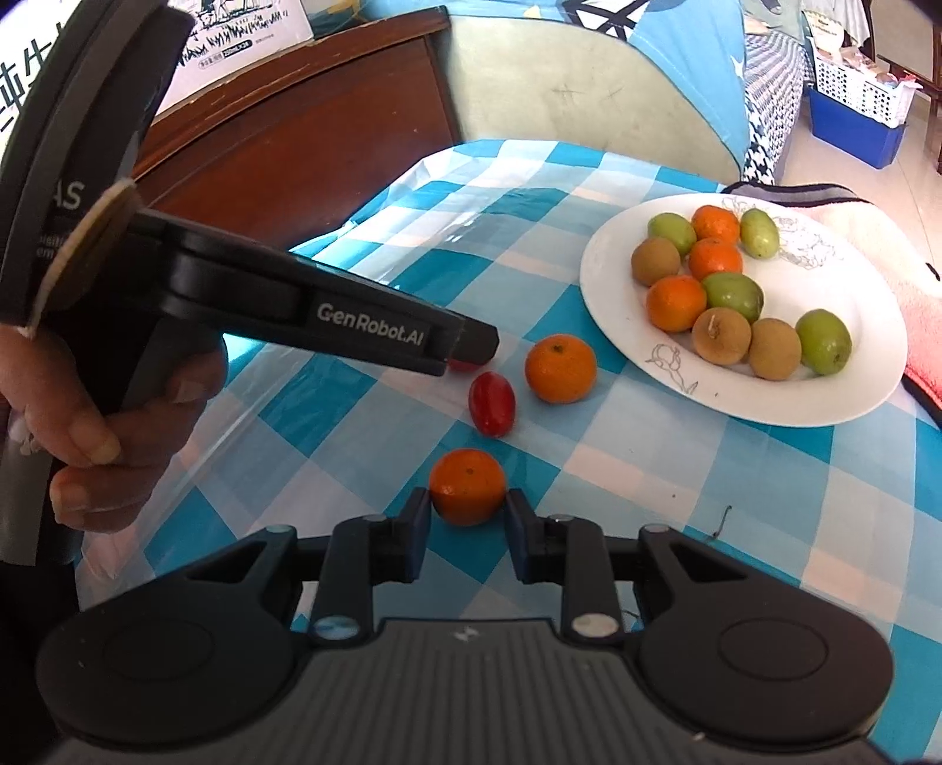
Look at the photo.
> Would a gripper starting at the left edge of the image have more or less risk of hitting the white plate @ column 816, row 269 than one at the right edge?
less
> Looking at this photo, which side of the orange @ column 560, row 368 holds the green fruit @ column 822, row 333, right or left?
right
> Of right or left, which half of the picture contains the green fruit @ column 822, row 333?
right
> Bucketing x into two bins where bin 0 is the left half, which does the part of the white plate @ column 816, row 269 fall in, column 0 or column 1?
column 1
